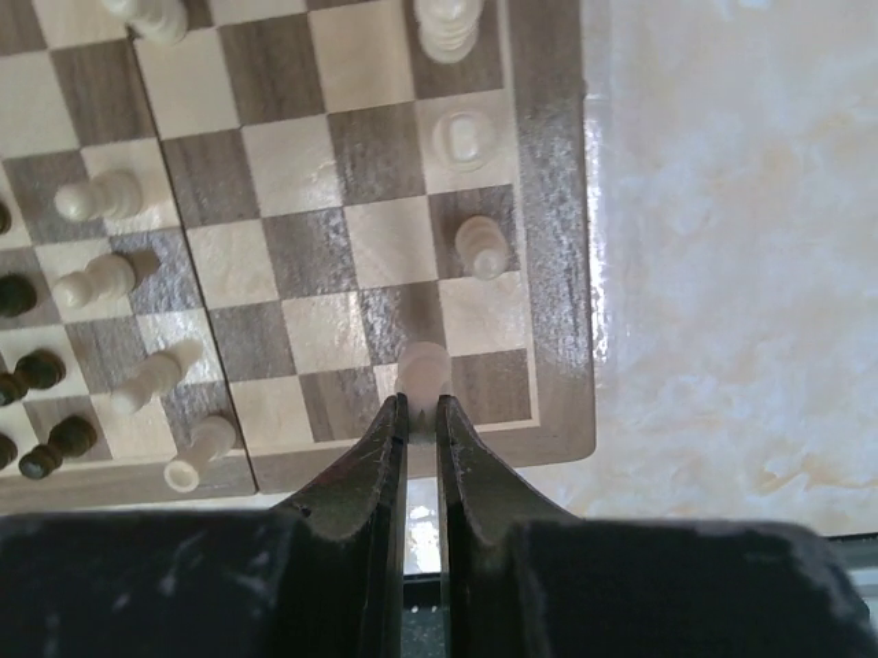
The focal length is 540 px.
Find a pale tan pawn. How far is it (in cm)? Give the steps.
Location: (107, 277)
Edges: (55, 299), (132, 268)
Apparent span = sqrt((132 - 55)^2 + (299 - 268)^2) = 83 px
True span: about 2.8 cm
Depth = focal length * true span / apparent span = 540 * 2.8 / 83 = 18.2 cm
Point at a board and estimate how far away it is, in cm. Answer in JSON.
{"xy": [291, 240], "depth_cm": 19.3}
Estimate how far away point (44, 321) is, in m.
0.207
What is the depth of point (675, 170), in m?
0.206
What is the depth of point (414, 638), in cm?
28.7
